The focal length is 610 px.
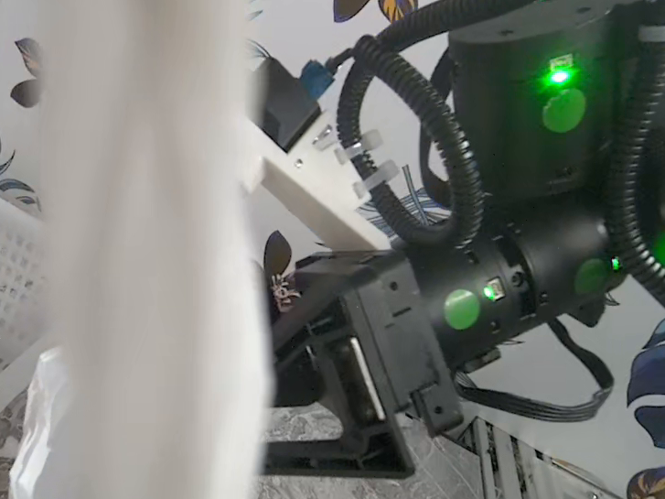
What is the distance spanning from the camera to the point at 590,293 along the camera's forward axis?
277mm

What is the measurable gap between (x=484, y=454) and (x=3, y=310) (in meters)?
0.530

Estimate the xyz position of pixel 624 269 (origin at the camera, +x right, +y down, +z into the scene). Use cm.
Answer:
(11.4, 0.8, 28.3)

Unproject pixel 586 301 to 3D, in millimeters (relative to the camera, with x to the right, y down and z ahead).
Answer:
(99, 21, 280)

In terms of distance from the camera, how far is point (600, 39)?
0.245 m

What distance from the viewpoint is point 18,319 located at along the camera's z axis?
1.566 feet

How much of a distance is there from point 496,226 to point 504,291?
2.5cm

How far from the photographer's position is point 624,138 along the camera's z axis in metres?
0.262

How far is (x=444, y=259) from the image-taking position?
0.840 feet

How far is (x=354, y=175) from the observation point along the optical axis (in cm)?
26.7

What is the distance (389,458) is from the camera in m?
0.235

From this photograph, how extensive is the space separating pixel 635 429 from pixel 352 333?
0.627 m

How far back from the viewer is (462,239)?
258 millimetres

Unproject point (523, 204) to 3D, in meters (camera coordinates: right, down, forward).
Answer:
(0.072, -0.016, 0.267)

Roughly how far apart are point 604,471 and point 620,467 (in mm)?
17

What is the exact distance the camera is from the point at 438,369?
24.0 centimetres
